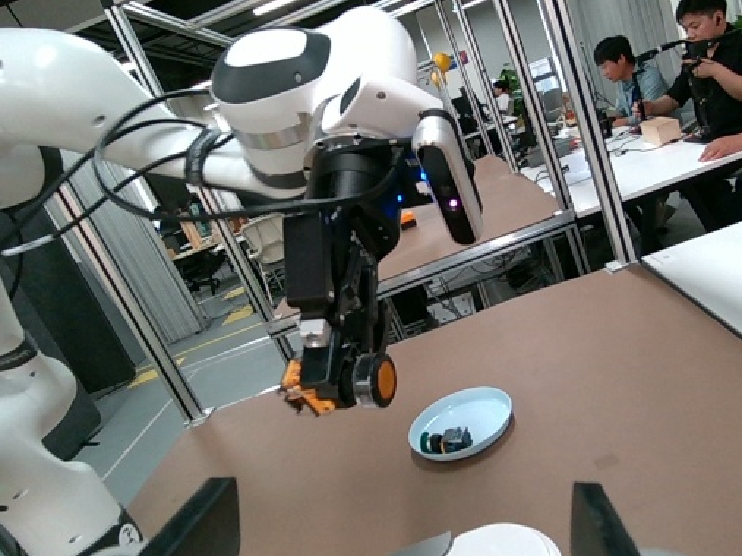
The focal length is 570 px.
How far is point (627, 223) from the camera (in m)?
1.35
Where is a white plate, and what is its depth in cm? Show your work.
Position in the image: (482, 410)
Edges: (409, 443), (511, 405)
Size in the image = √((511 - 409)² + (443 - 405)²) = 109 px
Actual size ≈ 18.3 cm
Distance = focal length · actual size / size in the image = 570 · 18.3 / 109 = 95.7 cm
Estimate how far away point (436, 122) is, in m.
0.43
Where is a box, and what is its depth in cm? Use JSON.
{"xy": [660, 130], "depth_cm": 254.3}
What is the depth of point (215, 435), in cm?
132.4
